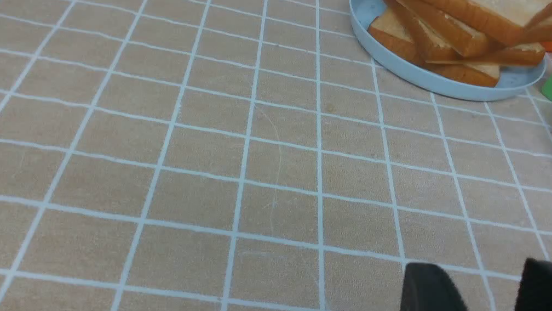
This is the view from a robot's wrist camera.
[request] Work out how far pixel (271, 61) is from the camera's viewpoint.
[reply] Close to 38.1 centimeters.
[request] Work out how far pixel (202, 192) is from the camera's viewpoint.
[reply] Close to 25.9 centimeters.
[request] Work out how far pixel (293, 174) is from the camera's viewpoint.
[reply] Close to 28.9 centimeters.
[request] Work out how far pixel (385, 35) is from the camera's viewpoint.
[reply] Close to 42.0 centimeters.
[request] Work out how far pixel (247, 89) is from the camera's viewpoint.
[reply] Close to 34.3 centimeters.
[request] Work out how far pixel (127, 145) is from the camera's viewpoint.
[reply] Close to 27.1 centimeters.
